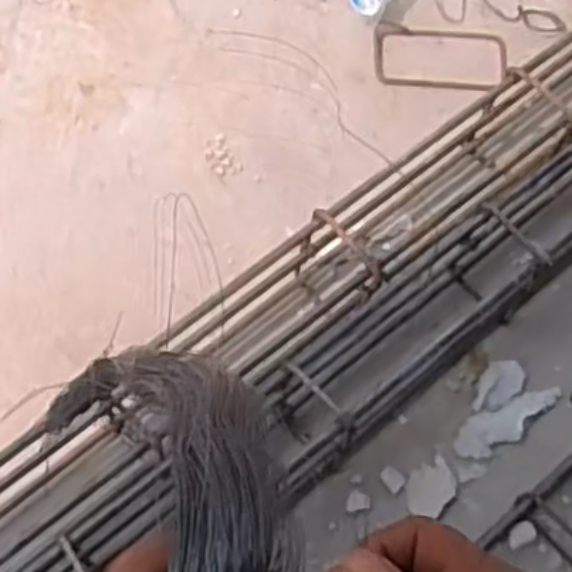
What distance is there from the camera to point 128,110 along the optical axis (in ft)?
3.48

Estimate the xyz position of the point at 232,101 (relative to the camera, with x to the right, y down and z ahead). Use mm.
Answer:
(-64, -220, 1070)

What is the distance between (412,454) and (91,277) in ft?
1.26

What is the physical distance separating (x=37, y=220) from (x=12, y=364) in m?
0.17

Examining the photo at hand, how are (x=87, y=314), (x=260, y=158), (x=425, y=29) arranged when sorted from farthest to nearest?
(x=425, y=29) → (x=260, y=158) → (x=87, y=314)

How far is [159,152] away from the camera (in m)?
1.03

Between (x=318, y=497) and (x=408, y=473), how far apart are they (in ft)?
0.30

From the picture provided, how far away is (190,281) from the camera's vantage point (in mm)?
954

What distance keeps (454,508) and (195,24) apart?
0.67 m

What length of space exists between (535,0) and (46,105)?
2.087ft

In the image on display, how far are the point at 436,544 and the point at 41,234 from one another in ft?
2.44

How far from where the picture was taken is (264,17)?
3.717 feet

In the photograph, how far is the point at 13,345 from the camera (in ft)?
3.02

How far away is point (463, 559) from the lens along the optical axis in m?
0.32

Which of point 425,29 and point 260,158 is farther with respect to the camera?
point 425,29

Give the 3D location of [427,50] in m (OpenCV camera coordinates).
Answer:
(0.177, -0.293, 1.118)

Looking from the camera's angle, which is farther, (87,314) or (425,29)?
(425,29)

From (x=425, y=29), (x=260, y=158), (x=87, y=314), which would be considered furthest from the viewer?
(x=425, y=29)

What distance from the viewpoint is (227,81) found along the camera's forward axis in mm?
1084

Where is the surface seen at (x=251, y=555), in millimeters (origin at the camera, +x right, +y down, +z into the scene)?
(-13, 104, 342)

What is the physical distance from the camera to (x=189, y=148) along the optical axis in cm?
103.4

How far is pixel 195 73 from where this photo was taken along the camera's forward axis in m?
1.09

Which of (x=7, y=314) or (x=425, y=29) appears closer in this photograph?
(x=7, y=314)
